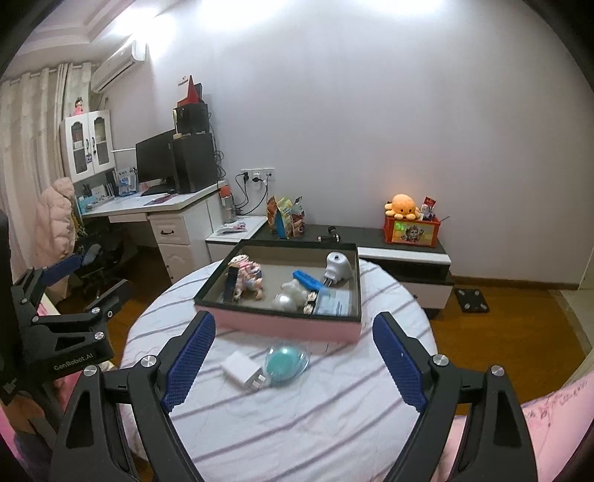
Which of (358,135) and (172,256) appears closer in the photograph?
(358,135)

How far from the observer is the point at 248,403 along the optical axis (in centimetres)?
25.3

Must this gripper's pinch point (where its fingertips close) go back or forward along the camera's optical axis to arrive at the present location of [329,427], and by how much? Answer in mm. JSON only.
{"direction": "forward", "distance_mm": 86}

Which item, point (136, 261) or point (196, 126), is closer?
point (196, 126)

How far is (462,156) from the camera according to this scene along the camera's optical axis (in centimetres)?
106.2

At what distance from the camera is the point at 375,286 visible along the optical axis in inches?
17.61

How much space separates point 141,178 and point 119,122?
2.783 ft

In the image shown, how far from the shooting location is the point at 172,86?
1.28 metres

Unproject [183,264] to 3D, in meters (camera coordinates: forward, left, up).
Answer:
(1.345, 0.692, -0.065)

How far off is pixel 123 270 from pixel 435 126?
9.763 feet

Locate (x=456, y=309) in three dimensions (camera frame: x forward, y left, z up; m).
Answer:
(1.229, -1.112, -0.373)

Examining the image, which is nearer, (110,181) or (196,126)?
(196,126)

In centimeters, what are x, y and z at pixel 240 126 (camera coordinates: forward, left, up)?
(135.6, 35.8, 86.9)

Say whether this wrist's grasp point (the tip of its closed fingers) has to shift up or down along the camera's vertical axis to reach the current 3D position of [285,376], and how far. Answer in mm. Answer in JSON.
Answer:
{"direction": "down", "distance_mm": 128}

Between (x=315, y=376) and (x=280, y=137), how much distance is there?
1.40 metres

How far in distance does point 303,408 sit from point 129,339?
34.8 cm

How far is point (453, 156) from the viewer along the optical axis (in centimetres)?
108.5

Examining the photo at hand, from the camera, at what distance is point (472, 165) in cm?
106.1

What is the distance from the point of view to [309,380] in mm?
283

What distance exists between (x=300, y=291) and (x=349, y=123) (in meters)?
1.22

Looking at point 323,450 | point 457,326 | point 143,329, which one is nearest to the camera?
point 323,450

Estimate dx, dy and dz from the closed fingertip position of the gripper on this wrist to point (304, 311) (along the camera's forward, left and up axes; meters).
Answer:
(0.247, -0.020, -0.059)

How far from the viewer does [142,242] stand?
2.23 m

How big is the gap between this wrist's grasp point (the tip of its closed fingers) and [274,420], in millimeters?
200

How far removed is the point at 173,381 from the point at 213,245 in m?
1.41

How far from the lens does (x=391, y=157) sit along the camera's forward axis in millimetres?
1220

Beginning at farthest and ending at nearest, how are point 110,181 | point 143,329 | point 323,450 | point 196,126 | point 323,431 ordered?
point 110,181
point 196,126
point 143,329
point 323,431
point 323,450
